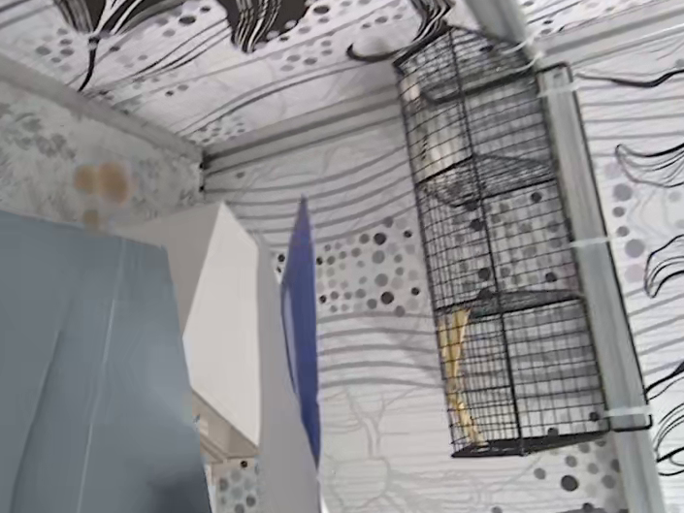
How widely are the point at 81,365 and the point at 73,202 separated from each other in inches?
15.21

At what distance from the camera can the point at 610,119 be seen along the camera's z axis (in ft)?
2.273

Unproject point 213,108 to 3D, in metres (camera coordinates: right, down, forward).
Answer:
(-0.155, -0.168, 0.770)

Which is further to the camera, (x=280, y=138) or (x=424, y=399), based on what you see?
(x=280, y=138)

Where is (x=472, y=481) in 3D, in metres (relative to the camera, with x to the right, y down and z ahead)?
(0.135, 0.218, 0.714)

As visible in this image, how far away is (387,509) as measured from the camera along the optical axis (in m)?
0.749

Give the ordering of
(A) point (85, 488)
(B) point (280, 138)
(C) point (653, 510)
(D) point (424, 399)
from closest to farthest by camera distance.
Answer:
(A) point (85, 488), (C) point (653, 510), (D) point (424, 399), (B) point (280, 138)

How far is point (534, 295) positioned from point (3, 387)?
1.728ft

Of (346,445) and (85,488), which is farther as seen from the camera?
(346,445)

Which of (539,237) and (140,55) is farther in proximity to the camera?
(539,237)

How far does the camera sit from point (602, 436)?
62.0 centimetres

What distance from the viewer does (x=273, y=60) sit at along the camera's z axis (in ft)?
2.257

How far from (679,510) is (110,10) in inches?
26.18

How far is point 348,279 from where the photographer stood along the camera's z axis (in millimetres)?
801

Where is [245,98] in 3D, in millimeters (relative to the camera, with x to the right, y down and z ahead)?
(-115, -177, 762)

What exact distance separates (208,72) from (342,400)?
386 millimetres

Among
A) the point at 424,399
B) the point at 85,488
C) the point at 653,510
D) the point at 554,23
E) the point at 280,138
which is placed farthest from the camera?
the point at 280,138

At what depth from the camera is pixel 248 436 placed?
1.908 feet

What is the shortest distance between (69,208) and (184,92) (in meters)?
0.189

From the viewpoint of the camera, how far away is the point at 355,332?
0.791 metres

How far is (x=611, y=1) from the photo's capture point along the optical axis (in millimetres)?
653

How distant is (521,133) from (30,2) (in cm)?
49.4

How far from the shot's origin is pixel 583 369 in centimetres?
65.6
